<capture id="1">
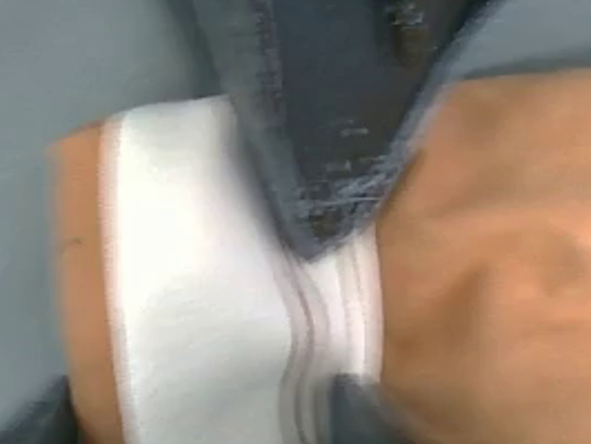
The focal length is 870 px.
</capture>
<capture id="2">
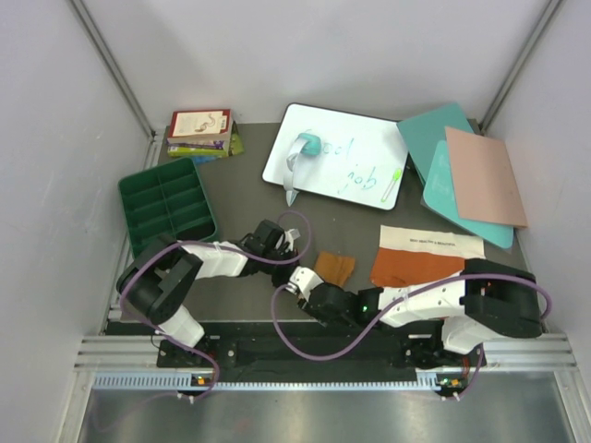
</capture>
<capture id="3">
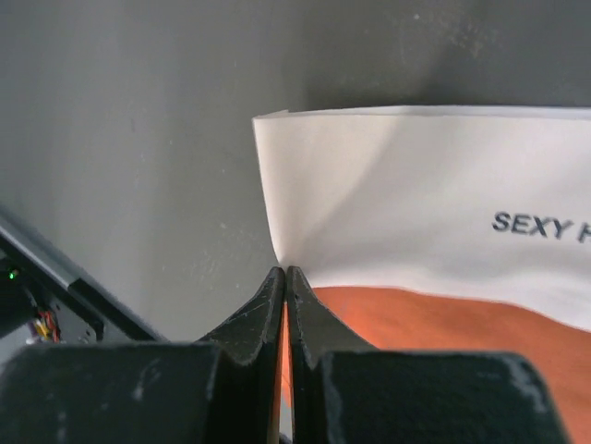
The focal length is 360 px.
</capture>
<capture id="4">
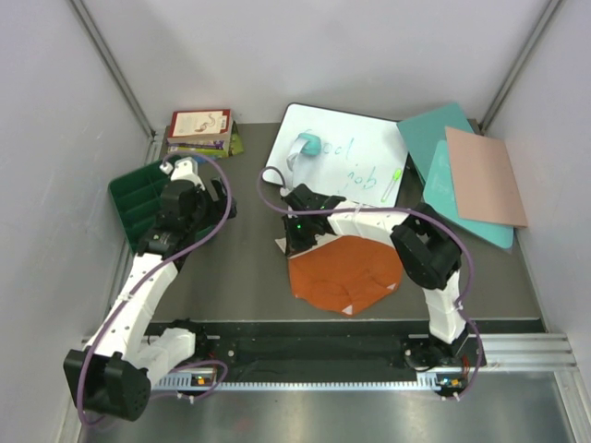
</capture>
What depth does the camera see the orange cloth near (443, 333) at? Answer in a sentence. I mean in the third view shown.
The estimated depth of the orange cloth near (443, 333) from the camera is 16.1 cm.

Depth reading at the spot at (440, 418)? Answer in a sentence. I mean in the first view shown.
Along the camera's viewing axis, the spot at (440, 418) is 14.0 cm out.

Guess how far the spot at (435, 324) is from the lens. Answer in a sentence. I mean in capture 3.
Looking through the camera, the spot at (435, 324) is about 16.2 cm away.

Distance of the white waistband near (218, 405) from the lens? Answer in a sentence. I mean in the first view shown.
The white waistband near (218, 405) appears at a camera distance of 12.8 cm.

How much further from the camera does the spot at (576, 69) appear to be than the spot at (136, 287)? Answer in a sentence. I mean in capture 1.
The depth gap between the spot at (136, 287) and the farther spot at (576, 69) is 3.3 cm.

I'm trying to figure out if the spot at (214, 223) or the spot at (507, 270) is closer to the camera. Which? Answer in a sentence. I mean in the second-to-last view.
Of the spot at (507, 270) and the spot at (214, 223), the one nearer the lens is the spot at (507, 270).

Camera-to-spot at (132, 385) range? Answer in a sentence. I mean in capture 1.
The distance from the camera to the spot at (132, 385) is 12.4 cm.

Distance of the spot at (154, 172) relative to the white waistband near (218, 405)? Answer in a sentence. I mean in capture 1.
Between the white waistband near (218, 405) and the spot at (154, 172), the distance is 3.6 cm.

